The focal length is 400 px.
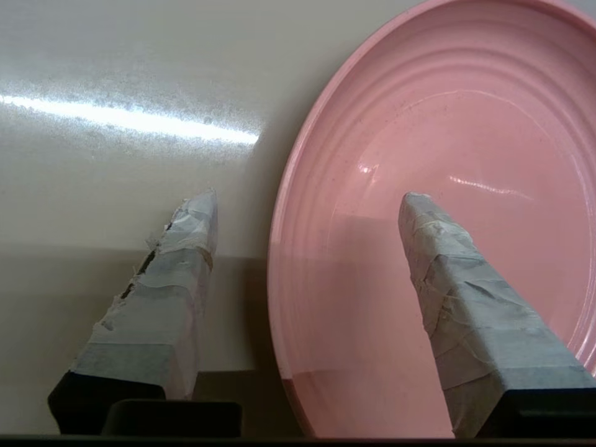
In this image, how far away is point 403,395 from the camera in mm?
158

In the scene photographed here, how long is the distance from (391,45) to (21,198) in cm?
12.7

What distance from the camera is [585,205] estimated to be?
0.639ft

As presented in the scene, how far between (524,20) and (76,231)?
17.6 cm

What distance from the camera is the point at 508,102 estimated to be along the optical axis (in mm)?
174

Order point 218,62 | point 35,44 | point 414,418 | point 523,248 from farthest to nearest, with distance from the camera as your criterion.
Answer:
point 523,248, point 414,418, point 218,62, point 35,44

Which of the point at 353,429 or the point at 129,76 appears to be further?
the point at 353,429

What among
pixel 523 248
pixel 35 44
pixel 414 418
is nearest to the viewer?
pixel 35 44

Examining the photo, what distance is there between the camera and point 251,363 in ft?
0.465

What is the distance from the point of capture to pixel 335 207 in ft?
0.484

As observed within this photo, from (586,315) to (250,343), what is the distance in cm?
16.2

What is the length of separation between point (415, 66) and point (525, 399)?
0.395 ft

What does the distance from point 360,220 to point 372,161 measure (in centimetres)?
2.3

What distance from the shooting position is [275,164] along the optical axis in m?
0.142

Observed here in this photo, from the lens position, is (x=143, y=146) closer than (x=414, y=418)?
Yes

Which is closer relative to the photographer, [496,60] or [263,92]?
[263,92]

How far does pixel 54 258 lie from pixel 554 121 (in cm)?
20.4

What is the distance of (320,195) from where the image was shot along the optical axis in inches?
5.63

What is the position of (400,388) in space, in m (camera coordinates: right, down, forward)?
(0.040, 0.064, 0.158)

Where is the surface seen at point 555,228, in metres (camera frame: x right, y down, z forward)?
(0.118, 0.002, 0.191)

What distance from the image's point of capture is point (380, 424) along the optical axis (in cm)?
15.3

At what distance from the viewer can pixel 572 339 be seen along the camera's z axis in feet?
0.635

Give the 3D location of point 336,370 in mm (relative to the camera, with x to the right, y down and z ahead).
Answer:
(14, 55, 151)
